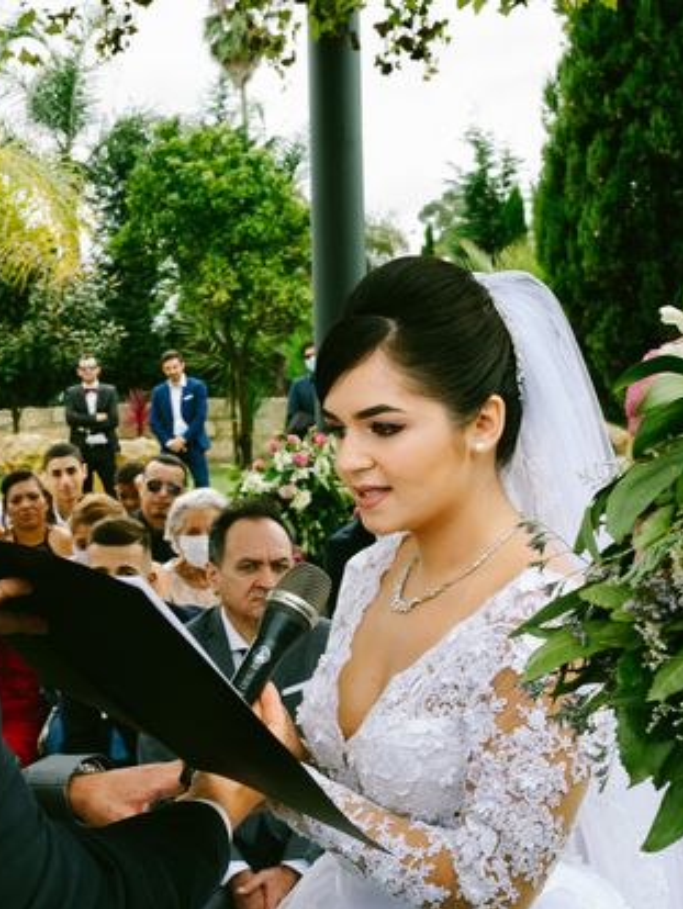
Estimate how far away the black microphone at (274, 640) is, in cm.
226.2
